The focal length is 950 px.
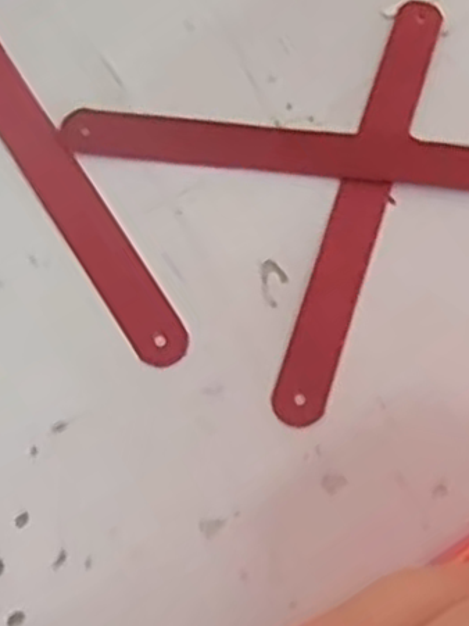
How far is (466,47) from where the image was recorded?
27.5 cm

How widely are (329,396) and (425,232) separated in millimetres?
52

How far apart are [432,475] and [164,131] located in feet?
0.390

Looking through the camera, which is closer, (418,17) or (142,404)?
(142,404)

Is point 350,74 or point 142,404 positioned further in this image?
point 350,74

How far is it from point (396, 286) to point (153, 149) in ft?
0.255

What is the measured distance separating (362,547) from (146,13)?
16.4 cm

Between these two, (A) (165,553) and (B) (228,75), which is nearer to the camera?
(A) (165,553)

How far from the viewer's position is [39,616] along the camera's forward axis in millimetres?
230

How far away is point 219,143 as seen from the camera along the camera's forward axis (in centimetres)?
26.7

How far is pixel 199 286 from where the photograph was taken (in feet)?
0.836

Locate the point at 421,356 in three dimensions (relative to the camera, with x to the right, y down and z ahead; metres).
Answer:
(0.049, 0.011, 0.247)

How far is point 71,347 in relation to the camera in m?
0.250

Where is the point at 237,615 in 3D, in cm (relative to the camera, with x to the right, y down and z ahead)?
(0.1, 7.1, 22.8)

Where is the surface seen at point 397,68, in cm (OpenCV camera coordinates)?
(4.8, -7.1, 27.4)

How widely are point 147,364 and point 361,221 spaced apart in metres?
0.069

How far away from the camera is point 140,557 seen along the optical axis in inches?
9.22

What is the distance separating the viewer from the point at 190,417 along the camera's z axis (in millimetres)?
244

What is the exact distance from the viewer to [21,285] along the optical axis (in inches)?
10.09

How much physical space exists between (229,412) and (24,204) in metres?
0.081

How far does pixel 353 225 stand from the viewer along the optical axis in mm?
258
